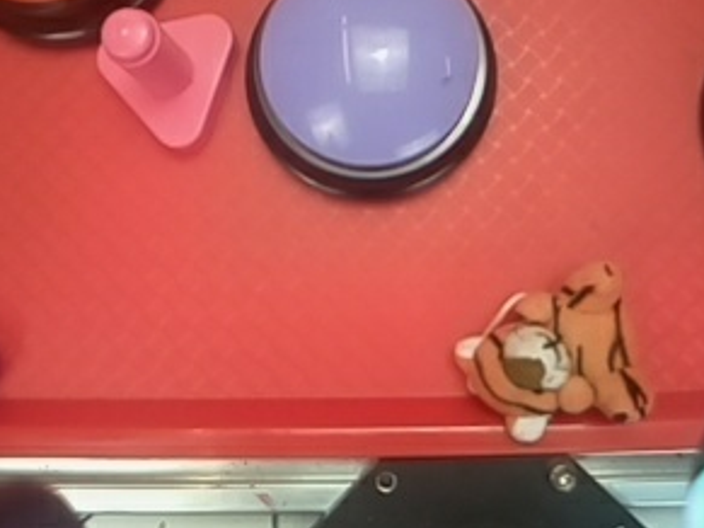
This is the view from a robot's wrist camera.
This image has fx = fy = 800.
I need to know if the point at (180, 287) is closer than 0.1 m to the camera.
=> No
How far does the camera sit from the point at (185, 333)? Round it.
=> ~0.29 m
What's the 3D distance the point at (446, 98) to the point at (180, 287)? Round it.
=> ~0.11 m
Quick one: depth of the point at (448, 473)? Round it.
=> ~0.26 m
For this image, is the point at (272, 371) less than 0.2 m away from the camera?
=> No
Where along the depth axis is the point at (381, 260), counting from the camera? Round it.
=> ~0.29 m
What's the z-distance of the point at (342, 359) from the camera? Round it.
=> ~0.28 m
